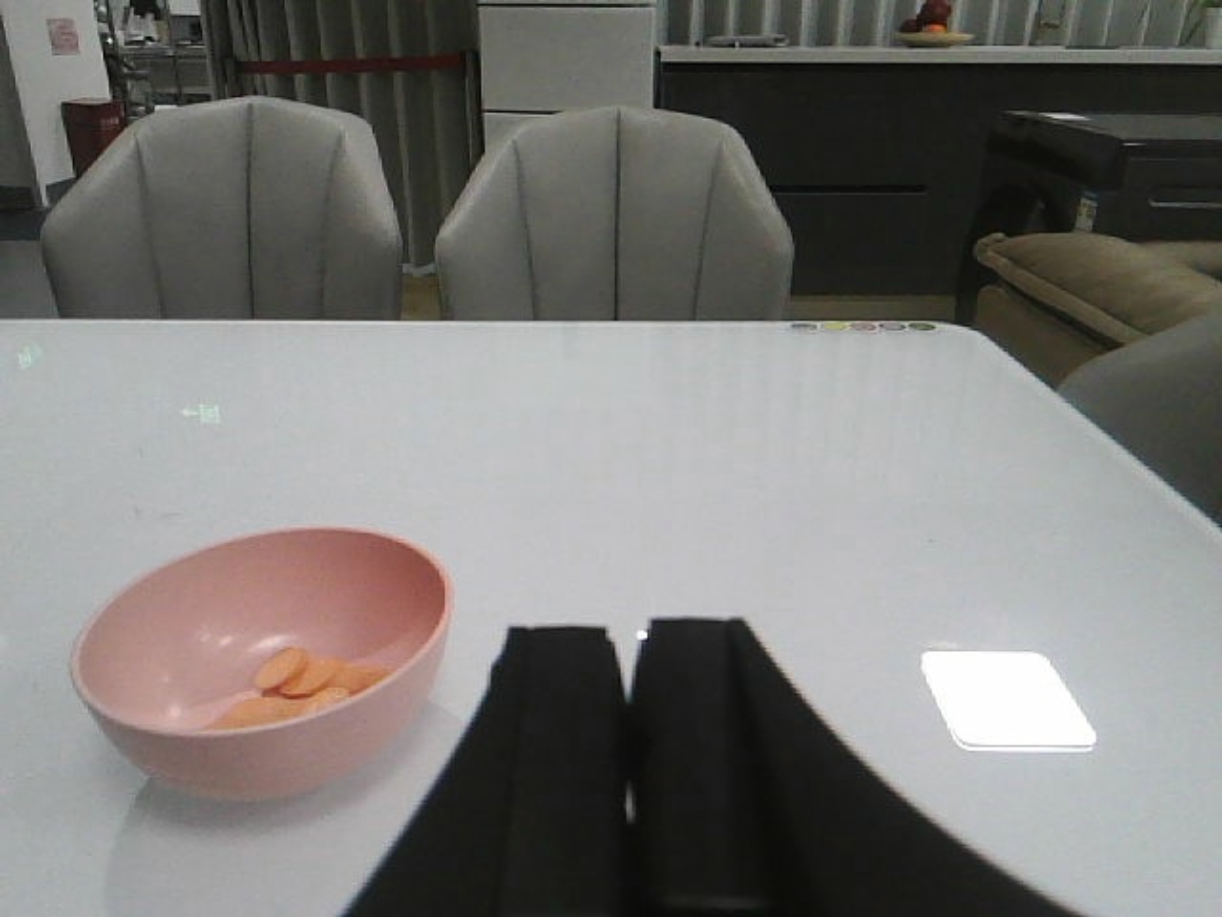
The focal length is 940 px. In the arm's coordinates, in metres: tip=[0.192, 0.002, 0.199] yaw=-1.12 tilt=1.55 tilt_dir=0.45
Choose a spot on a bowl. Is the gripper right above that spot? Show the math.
Bowl: pixel (176, 648)
Going straight down, the gripper lands at: (629, 695)
Error right in the picture ≈ -0.186 m
Error up in the picture ≈ 0.228 m
Picture right, in the arm's axes = (cos(yaw), sin(yaw)) = (cos(-1.12), sin(-1.12)) = (0.436, -0.900)
Picture up, in the arm's axes = (-sin(yaw), cos(yaw)) = (0.900, 0.436)
Move = error right × picture right + error up × picture up = -0.186 × (0.436, -0.900) + 0.228 × (0.900, 0.436) = (0.124, 0.267) m
Goal = tip + move = (0.192, 0.002) + (0.124, 0.267) = (0.316, 0.269) m
Distance to move = √(0.124² + 0.267²) = 0.294 m
Lined up (within 0.02 m)? 0.294 ≥ 0.02, so no
